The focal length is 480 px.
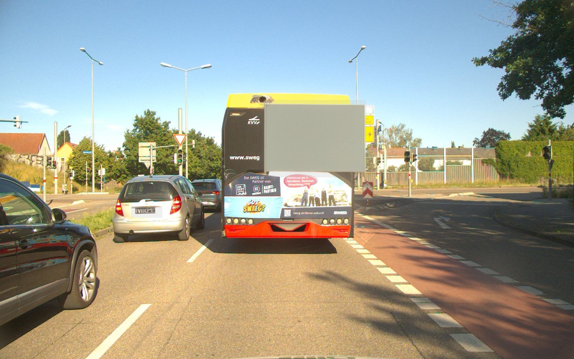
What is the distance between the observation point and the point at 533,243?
11731mm

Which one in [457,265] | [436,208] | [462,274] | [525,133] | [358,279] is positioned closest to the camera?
[358,279]

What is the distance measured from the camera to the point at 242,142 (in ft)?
29.8

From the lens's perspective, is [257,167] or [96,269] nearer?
[96,269]

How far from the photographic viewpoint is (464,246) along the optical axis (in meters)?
11.0

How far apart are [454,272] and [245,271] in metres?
3.44

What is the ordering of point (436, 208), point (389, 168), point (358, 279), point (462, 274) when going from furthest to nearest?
point (389, 168), point (436, 208), point (462, 274), point (358, 279)

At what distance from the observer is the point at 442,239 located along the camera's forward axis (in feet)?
40.2

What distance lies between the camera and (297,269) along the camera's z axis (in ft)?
26.9

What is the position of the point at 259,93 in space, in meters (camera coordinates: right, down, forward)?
(-0.62, -1.50, 9.13)

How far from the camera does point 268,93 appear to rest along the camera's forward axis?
30.0 feet

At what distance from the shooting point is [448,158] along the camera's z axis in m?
78.3

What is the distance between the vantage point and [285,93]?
920 centimetres

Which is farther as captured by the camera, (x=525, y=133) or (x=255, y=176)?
(x=525, y=133)

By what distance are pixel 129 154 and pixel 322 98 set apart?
75.4 meters

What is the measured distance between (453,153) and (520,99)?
5294 cm

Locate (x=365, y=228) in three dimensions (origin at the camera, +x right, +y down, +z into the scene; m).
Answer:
(2.24, 1.50, 14.71)

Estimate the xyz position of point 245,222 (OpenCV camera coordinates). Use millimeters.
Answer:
(-872, 815, 9087)

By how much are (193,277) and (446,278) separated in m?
3.95

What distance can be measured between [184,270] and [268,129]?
2907 mm

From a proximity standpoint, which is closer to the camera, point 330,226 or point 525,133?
point 330,226

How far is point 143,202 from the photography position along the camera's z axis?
1135 cm

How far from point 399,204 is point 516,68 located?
547 inches
